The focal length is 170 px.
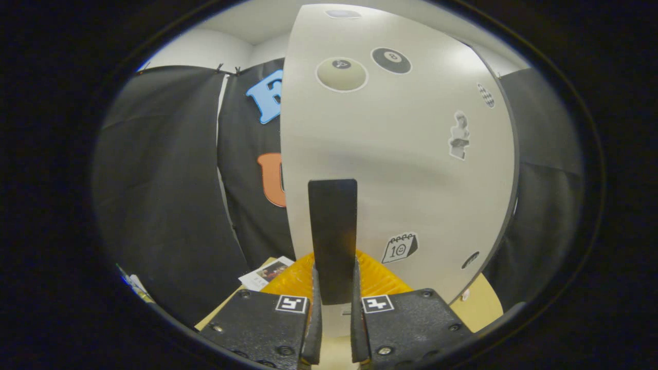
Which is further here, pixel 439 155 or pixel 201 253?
pixel 201 253

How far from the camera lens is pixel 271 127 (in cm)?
76.1

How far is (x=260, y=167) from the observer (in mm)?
787

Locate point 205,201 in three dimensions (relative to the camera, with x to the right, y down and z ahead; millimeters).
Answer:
(-676, 60, 703)

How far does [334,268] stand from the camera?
119 millimetres

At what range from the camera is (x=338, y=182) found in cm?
11.1

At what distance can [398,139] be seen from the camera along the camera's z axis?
6.06 inches

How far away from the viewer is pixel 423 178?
166 millimetres

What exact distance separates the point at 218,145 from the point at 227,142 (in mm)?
86

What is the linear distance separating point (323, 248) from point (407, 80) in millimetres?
214

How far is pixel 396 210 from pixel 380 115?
115mm

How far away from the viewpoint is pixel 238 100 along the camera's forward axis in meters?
0.770

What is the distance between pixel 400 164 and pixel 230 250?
1020 millimetres

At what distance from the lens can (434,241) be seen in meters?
0.186

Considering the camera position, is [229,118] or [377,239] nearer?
[377,239]

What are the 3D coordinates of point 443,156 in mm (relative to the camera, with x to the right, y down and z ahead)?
(127, -46, 161)

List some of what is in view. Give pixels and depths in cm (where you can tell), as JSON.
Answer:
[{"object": "pale shoe cabinet door", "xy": [411, 169], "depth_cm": 16.3}, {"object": "dark upright handle", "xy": [333, 237]}, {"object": "calendar sticker", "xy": [400, 248], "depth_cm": 18.3}]
